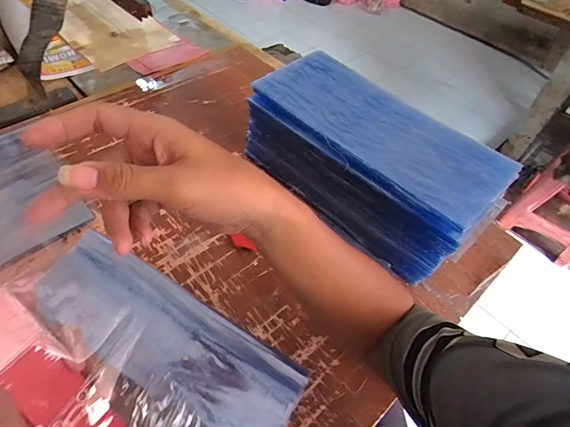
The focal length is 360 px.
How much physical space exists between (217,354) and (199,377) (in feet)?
0.107

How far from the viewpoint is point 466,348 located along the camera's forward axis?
324 mm

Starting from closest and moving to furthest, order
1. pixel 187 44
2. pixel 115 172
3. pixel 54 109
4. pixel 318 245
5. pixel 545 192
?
pixel 115 172
pixel 318 245
pixel 54 109
pixel 187 44
pixel 545 192

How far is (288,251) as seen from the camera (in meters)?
0.316

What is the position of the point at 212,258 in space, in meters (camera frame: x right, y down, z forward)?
(-0.108, 0.068, 0.547)

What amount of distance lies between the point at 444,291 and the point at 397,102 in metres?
0.296

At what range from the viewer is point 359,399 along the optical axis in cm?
45.1

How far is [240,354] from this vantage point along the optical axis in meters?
0.449

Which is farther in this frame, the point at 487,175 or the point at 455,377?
the point at 487,175

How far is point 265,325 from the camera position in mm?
494

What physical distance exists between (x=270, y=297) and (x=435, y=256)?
231 mm

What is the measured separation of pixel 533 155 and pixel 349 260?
214.4 centimetres

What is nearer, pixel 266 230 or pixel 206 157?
pixel 206 157

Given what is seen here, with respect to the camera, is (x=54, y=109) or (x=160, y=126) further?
(x=54, y=109)

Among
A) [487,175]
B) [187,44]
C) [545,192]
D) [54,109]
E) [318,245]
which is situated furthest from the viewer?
[545,192]

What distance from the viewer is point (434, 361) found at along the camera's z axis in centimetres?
33.5

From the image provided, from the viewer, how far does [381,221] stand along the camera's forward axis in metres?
0.513

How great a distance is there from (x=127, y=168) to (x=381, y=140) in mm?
364

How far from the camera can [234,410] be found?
16.32 inches

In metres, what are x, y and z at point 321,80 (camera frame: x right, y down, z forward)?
(0.059, -0.216, 0.591)

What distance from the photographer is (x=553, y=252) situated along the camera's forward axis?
1.629 meters

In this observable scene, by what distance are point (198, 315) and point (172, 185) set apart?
28.2 centimetres

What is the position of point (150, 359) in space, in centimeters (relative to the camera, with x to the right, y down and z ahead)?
(-16.3, 17.6, 44.0)
